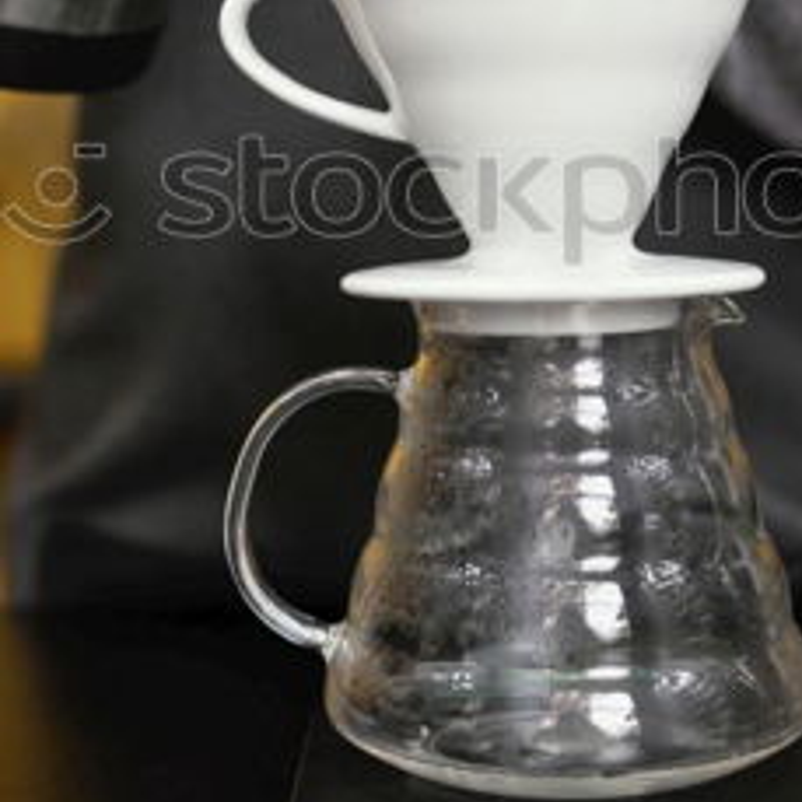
distance from camera to the point at x=782, y=660? Answer in a sentence.
From the viewpoint of this photo, the point at x=782, y=660 is 716 mm away.
What's the camera depth reading for the point at x=688, y=786? Answer in a sentence.
Measured from the camera, the point at x=688, y=786 is 686 mm away.
Depth estimate for the white ceramic pour-over dripper at x=530, y=29, please. Answer in a sentence.
Relative to the camera, the white ceramic pour-over dripper at x=530, y=29 sits at a depth of 671 mm.
Please report the distance between the lens and the glass coffee carafe at x=551, y=558. Answer in a sentence.
The z-distance from the camera to the glass coffee carafe at x=551, y=558 is 698 mm.
Estimate how far from the lens the point at x=534, y=667 is. Answer in a sentence.
Along the camera's viewing axis, the point at x=534, y=667 is 688 mm out.
Give me the depth of the point at x=656, y=453. Answer in a sentence.
The distance from the camera to the point at x=656, y=453 comes out to 716 mm.
